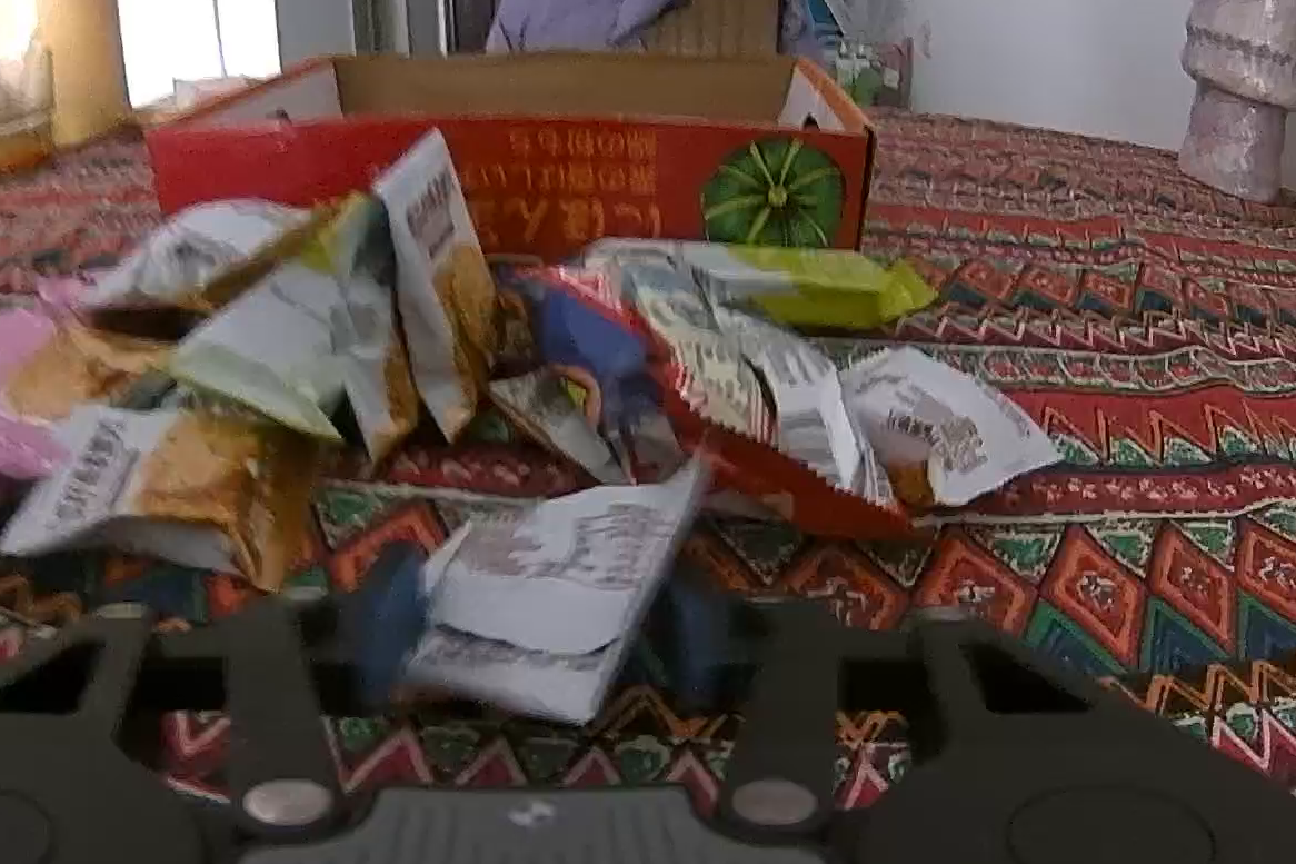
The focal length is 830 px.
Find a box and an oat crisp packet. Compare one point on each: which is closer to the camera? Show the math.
Box: at (572, 151), depth ≈ 32.7 cm
Oat crisp packet: at (442, 277), depth ≈ 23.2 cm
Comparison: 23.2 < 32.7
Answer: oat crisp packet
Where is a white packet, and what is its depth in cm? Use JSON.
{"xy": [924, 413], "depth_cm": 20.2}
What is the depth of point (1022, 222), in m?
0.423
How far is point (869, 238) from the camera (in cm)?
39.8
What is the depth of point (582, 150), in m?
0.326
